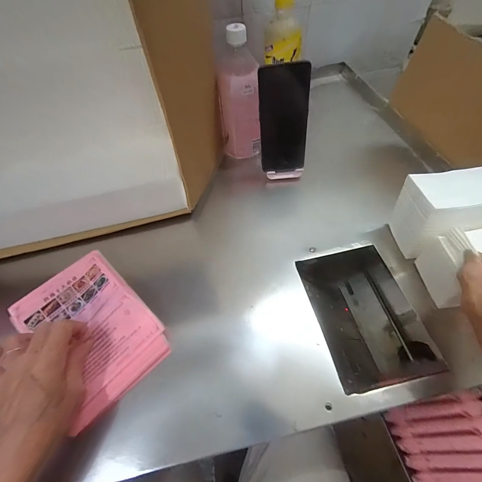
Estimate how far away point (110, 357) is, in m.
0.296
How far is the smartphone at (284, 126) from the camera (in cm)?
40.9
